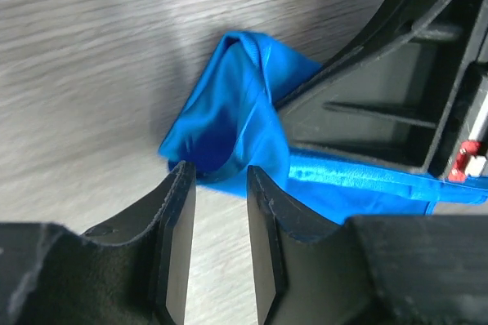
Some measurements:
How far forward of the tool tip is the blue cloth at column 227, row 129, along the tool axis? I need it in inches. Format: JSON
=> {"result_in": 0.8}
